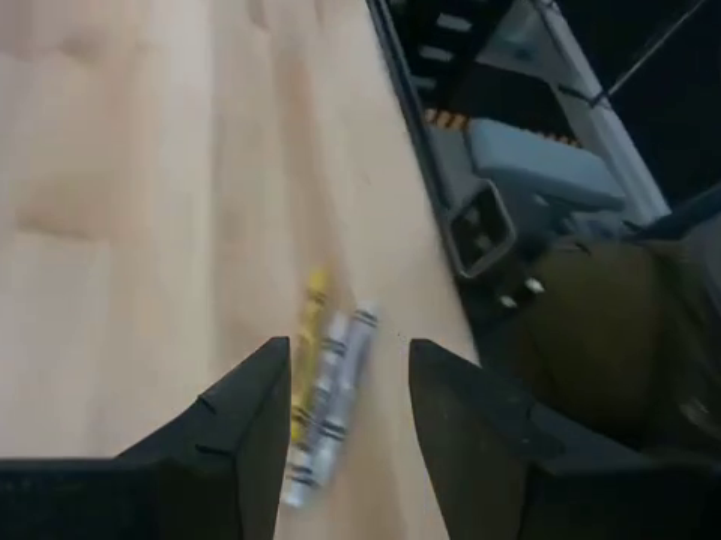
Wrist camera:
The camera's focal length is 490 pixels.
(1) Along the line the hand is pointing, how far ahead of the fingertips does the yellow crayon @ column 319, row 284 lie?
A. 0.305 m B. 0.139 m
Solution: B. 0.139 m
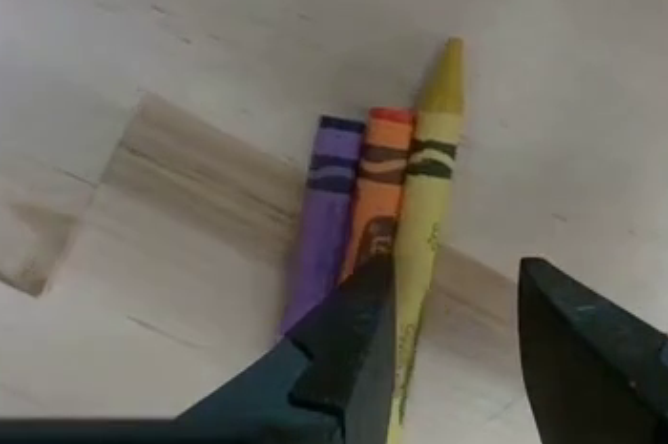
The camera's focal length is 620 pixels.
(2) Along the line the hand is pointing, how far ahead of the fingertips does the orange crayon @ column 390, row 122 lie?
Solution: 0.010 m
